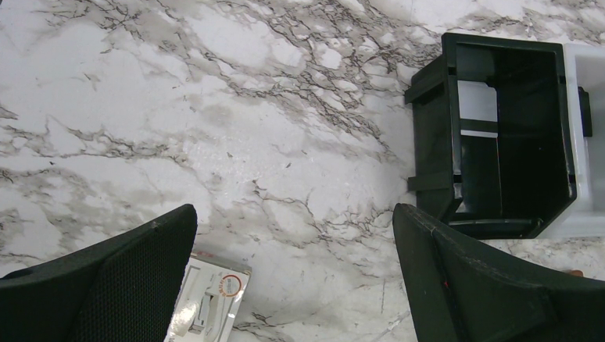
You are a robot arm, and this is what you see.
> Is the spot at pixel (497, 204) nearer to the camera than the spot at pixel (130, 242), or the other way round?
The spot at pixel (130, 242) is in front.
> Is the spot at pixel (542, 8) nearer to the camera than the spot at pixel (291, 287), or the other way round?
The spot at pixel (291, 287) is in front.
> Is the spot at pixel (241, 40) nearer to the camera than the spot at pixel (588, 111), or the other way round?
The spot at pixel (241, 40) is in front.
